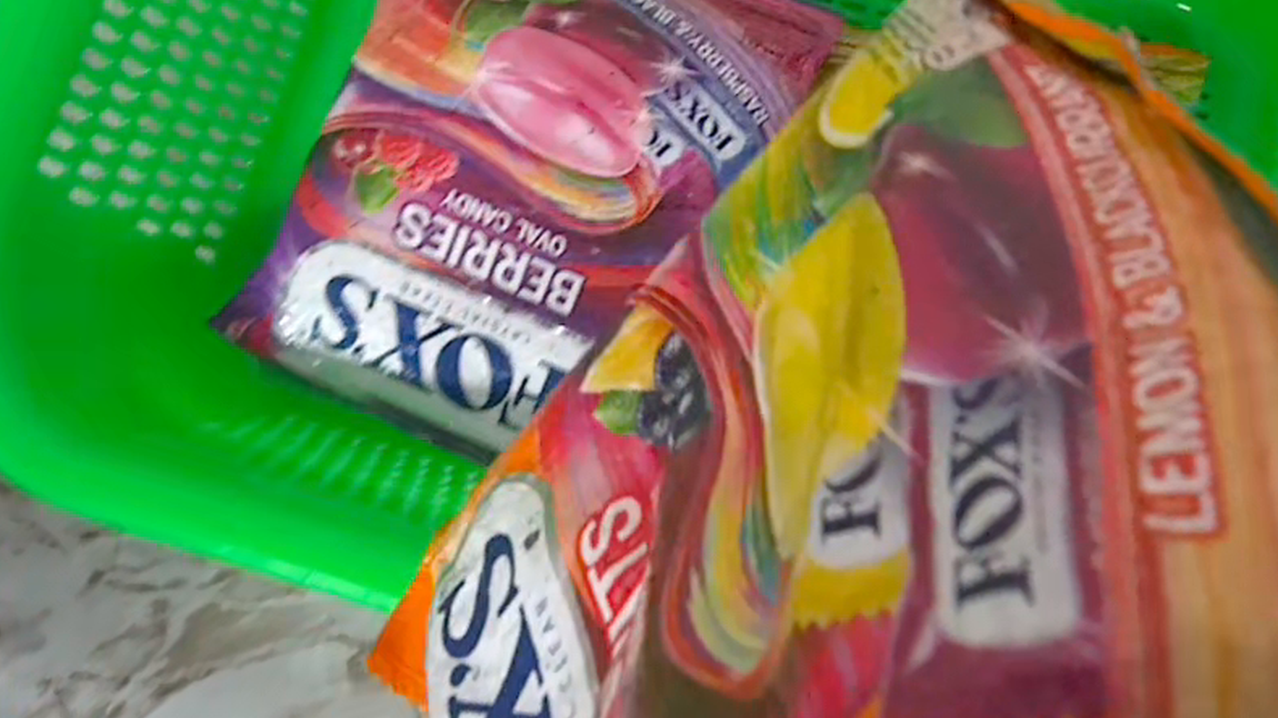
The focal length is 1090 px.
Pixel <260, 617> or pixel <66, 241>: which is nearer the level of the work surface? pixel <260, 617>
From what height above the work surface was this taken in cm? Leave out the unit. 34.5
